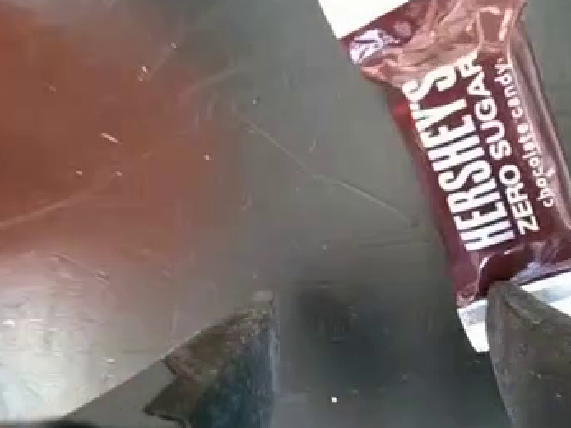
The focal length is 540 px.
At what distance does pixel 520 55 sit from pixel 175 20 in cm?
7.9

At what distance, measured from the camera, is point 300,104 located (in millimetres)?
119

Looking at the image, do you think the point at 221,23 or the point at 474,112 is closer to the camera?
the point at 474,112

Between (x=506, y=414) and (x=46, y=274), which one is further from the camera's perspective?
(x=46, y=274)

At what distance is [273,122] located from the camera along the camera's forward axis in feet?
0.398

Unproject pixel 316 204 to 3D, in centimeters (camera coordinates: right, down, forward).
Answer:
(0.7, -0.2, 11.8)

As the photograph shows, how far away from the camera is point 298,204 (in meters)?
0.119

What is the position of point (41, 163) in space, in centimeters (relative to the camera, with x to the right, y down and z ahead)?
(-6.2, -1.3, 14.3)

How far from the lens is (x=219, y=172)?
0.126 metres

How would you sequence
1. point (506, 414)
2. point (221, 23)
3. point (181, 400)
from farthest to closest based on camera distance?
point (221, 23), point (506, 414), point (181, 400)

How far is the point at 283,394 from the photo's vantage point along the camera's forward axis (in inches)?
4.74

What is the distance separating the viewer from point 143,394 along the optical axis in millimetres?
65

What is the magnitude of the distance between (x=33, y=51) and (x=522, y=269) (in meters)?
0.130

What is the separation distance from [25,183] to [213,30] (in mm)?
64

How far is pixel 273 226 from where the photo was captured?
0.398 feet

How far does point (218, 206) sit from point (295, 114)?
0.028 meters

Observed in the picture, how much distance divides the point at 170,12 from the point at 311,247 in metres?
0.065

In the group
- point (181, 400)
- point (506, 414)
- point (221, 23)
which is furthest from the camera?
point (221, 23)

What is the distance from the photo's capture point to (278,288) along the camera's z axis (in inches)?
4.75

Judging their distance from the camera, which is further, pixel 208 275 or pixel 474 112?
pixel 208 275

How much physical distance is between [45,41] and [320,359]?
0.106 m

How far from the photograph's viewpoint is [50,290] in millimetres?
142

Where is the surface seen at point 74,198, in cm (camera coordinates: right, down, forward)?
(-5.3, -0.4, 14.0)
